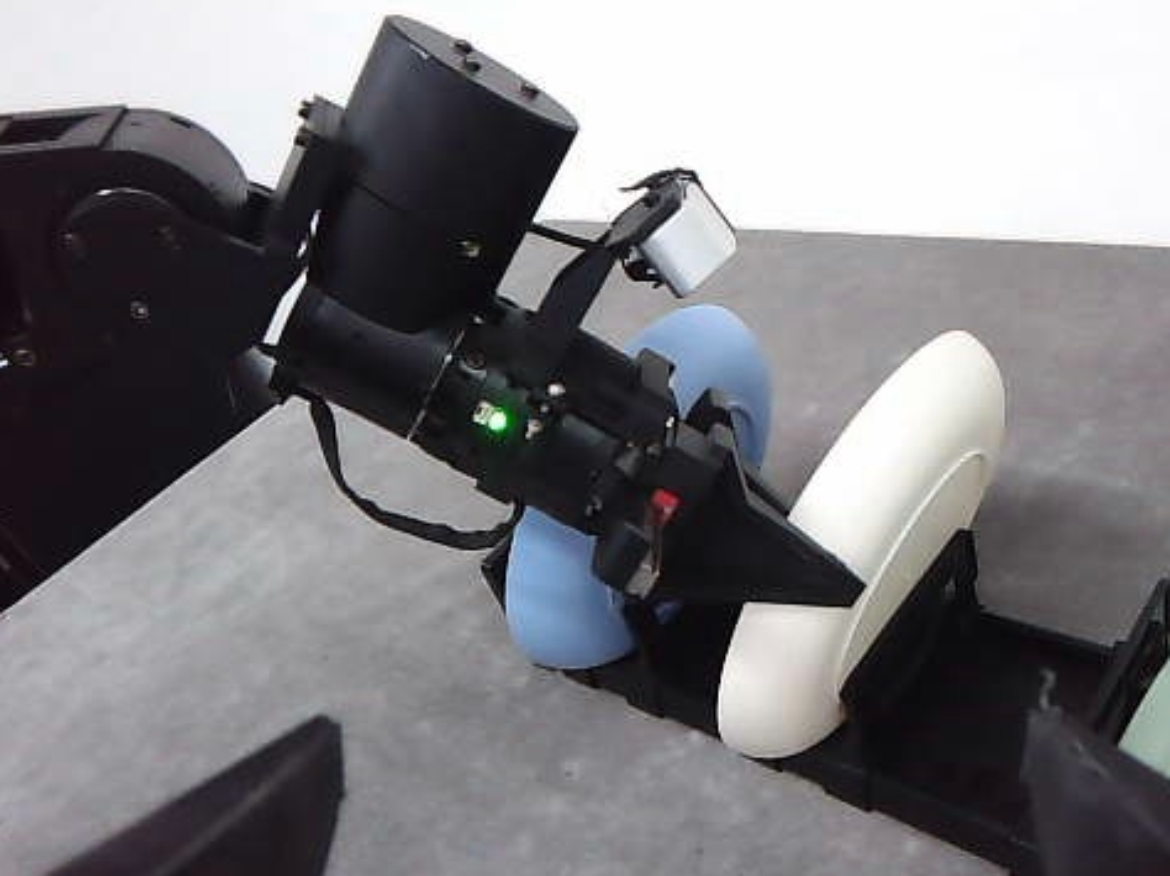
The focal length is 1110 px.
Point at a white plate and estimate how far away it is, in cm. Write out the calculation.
Location: (902, 479)
Edge pixels: (731, 746), (987, 350)
Size in the image = √((987 − 731)² + (746 − 350)²) = 472 px
Physical size ≈ 18.7 cm
Distance from the camera = focal length × physical size ÷ size in the image = 1110 × 18.7 ÷ 472 = 44.0 cm
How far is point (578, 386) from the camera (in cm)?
37.3
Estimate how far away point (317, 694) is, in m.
0.673
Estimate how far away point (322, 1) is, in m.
1.102
